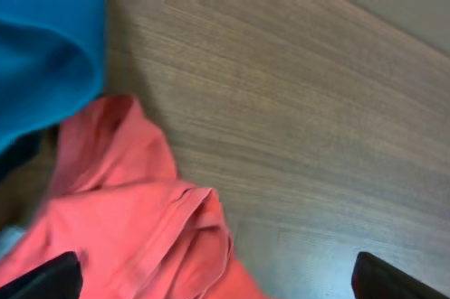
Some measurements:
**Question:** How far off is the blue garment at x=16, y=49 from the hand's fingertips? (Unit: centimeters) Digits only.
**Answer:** 10.5

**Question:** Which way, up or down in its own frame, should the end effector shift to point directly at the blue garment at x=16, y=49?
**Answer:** up

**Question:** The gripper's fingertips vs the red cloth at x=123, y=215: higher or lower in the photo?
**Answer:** lower

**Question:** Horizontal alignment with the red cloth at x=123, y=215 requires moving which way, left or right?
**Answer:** left

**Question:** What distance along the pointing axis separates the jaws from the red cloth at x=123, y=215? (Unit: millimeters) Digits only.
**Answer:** 69

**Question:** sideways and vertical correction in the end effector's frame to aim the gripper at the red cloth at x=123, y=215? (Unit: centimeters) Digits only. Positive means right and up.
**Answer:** (-5.5, -3.0)

